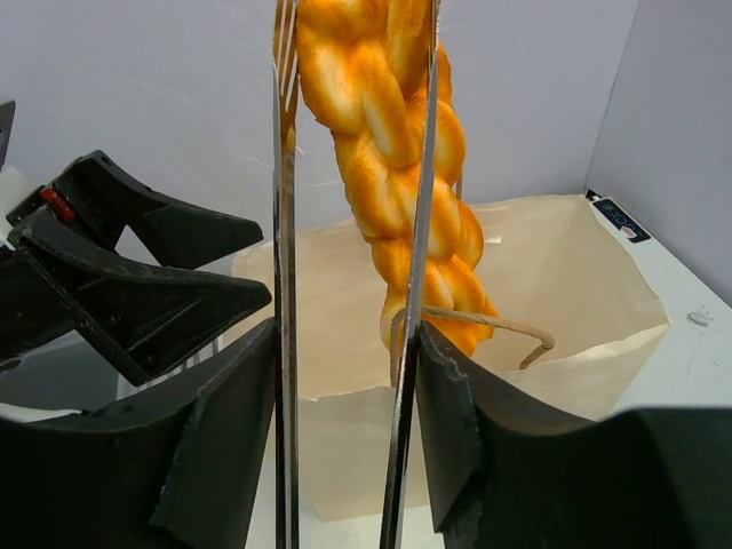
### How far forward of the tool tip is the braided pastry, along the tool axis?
7.8 cm

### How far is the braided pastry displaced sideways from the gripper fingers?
right by 0.4 cm

